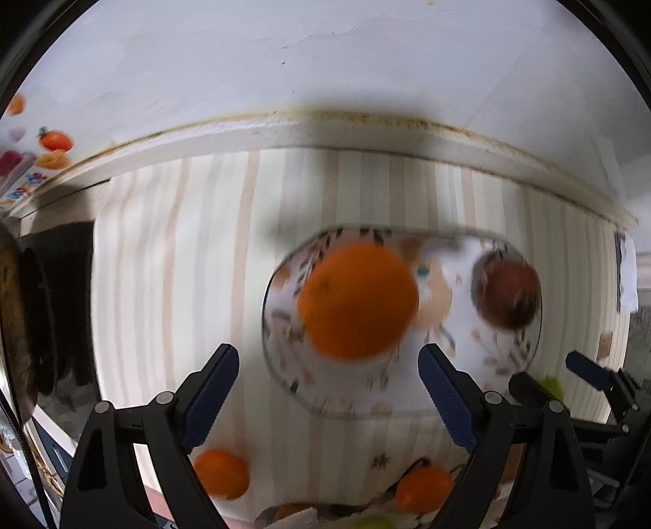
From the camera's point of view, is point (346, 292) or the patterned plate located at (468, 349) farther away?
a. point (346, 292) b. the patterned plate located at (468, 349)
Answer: b
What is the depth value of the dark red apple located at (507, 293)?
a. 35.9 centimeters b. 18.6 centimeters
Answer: b
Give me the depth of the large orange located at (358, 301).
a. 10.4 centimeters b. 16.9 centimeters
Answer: b
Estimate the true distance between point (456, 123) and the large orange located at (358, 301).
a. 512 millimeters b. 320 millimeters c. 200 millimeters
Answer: c
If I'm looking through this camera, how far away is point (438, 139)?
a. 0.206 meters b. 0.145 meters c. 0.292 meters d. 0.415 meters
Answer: a
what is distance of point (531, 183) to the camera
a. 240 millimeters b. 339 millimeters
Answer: a
